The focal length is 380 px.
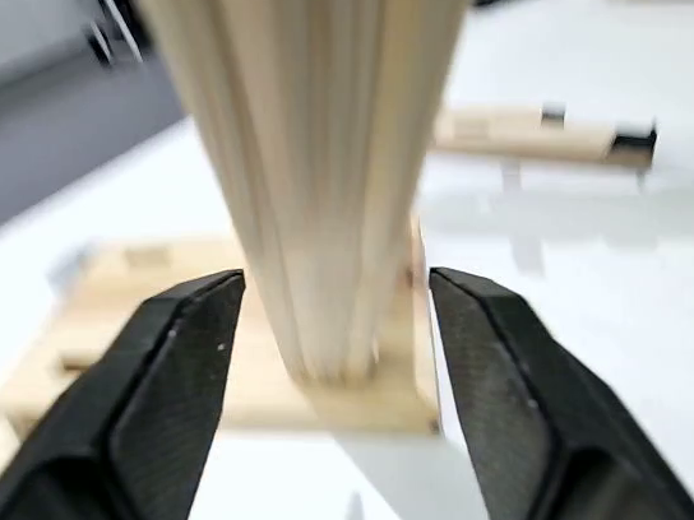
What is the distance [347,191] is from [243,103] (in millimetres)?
25

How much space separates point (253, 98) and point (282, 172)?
1.5 cm

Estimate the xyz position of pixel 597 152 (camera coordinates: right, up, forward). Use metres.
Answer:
(0.172, 0.074, 0.262)

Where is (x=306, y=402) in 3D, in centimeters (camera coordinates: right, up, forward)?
(-1.6, -5.8, 15.7)

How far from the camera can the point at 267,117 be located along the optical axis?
65 mm

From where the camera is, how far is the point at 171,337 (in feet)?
0.21

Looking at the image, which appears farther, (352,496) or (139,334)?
(352,496)

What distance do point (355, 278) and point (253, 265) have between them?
0.03 metres

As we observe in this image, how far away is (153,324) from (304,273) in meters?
0.04

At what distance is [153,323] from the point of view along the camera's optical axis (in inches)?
2.66

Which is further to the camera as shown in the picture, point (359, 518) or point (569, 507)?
point (359, 518)

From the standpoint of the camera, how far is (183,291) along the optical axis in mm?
80

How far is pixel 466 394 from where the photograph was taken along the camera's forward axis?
0.08 metres

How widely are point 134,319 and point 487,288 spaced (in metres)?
0.07

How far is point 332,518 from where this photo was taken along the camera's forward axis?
14.7cm

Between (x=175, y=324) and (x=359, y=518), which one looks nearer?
(x=175, y=324)

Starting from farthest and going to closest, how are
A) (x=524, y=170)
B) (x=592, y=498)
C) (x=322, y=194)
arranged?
(x=524, y=170) → (x=322, y=194) → (x=592, y=498)

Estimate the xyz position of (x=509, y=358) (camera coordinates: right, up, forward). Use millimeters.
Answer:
(25, -15, 59)

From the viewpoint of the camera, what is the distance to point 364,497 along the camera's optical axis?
15.0cm

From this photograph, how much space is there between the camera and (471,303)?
2.85 inches

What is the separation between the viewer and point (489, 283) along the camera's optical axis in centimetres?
8.1

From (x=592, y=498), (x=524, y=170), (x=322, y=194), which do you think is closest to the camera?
(x=592, y=498)

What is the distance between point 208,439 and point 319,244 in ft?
0.15
